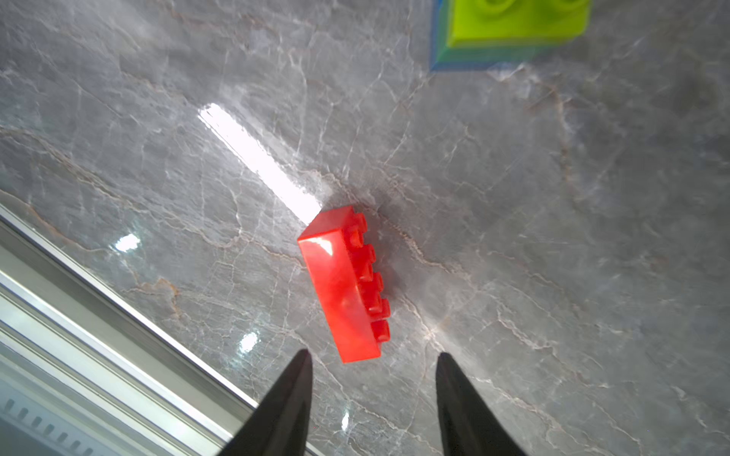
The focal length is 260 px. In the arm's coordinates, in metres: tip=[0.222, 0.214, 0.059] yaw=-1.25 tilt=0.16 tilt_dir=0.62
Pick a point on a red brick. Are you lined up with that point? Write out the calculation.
Red brick: pixel (341, 284)
Spot straight below the gripper: (375, 329)
Gap right in the picture ≈ -0.014 m
Gap up in the picture ≈ 0.021 m
Picture right, in the arm's axes = (cos(yaw), sin(yaw)) = (cos(-1.25), sin(-1.25)) = (0.315, -0.949)
Picture up, in the arm's axes = (-sin(yaw), cos(yaw)) = (0.949, 0.315)
Move = gap right · picture right + gap up · picture up = -0.014 · (0.315, -0.949) + 0.021 · (0.949, 0.315) = (0.016, 0.020) m
New position = tip + move = (0.222, 0.214) + (0.016, 0.020) = (0.238, 0.234) m
Length of the move = √(0.016² + 0.020²) = 0.026 m
Lined up (within 0.02 m)? 0.026 ≥ 0.02, so no
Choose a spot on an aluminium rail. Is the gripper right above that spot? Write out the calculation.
Aluminium rail: pixel (99, 315)
Spot straight below the gripper: (375, 329)
Gap right in the picture ≈ -0.184 m
Gap up in the picture ≈ -0.030 m, ignoring height (the point only appears above the landing spot because of the viewpoint)
Picture right, in the arm's axes = (cos(yaw), sin(yaw)) = (cos(-1.25), sin(-1.25)) = (0.315, -0.949)
Picture up, in the arm's axes = (-sin(yaw), cos(yaw)) = (0.949, 0.315)
Move = gap right · picture right + gap up · picture up = -0.184 · (0.315, -0.949) + (-0.030) · (0.949, 0.315) = (-0.086, 0.165) m
New position = tip + move = (0.222, 0.214) + (-0.086, 0.165) = (0.136, 0.379) m
Length of the move = √((-0.086)² + 0.165²) = 0.186 m
Lined up (within 0.02 m)? 0.186 ≥ 0.02, so no
